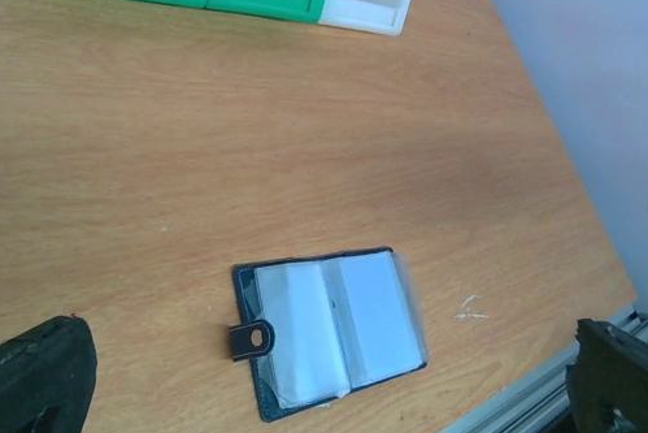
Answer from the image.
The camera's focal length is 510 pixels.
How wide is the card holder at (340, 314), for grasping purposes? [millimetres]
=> approximately 102 mm
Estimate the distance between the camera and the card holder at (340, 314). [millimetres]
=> approximately 383 mm
